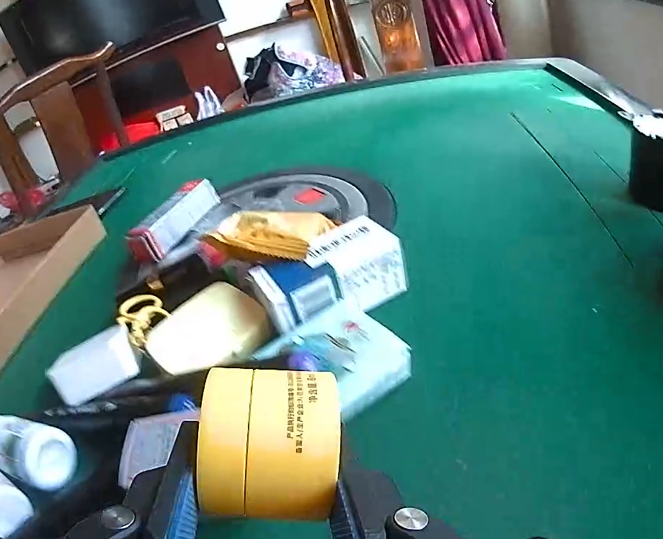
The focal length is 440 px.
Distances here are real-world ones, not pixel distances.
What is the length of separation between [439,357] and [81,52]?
257.0cm

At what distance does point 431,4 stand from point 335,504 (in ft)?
4.228

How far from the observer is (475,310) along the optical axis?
22.4cm

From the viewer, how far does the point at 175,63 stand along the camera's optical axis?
2127 millimetres

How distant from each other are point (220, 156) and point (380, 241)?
1.223 ft

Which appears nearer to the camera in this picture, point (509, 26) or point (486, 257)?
point (486, 257)

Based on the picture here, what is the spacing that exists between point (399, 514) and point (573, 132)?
426mm

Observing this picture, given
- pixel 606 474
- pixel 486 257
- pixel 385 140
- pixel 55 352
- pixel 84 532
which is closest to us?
pixel 84 532

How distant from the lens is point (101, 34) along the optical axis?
1910 millimetres

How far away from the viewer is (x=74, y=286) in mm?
363

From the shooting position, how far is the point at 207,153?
0.568m

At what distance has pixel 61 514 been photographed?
153 millimetres

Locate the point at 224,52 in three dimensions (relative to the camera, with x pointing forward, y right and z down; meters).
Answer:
(2.101, -0.512, -1.156)

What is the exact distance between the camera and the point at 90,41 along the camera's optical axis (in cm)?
193.0

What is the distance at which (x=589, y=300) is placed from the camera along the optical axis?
0.688 feet

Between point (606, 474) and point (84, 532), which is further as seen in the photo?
point (606, 474)

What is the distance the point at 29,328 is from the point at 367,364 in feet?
0.996

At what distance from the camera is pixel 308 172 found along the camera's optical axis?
42.0cm

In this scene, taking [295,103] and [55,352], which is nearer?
[55,352]

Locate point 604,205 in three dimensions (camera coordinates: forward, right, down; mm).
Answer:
(276, 199, -52)

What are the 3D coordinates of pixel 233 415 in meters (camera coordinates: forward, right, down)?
(0.093, -0.021, 0.032)

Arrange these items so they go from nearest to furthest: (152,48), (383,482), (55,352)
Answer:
(383,482) < (55,352) < (152,48)

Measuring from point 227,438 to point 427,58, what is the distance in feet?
4.285
